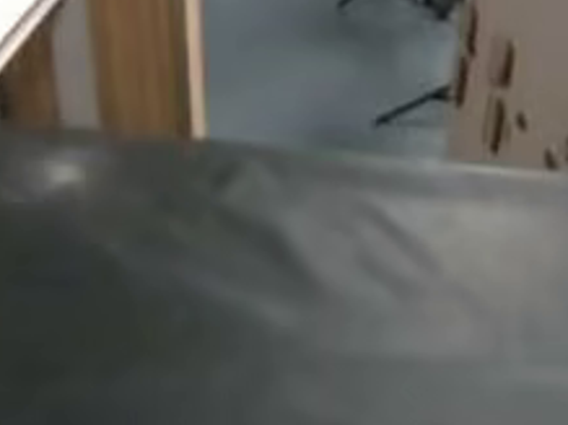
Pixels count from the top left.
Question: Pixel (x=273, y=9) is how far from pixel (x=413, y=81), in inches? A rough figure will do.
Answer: Roughly 27in.

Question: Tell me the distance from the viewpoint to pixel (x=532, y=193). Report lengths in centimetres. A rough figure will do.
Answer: The camera is 53cm from pixel (x=532, y=193).

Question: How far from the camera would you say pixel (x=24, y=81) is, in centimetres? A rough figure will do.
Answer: 113cm or so.

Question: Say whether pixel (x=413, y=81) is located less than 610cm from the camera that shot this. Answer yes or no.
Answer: Yes.

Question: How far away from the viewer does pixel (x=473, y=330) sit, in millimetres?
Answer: 415mm.

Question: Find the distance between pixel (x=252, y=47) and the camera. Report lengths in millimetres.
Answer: That's 2914mm.

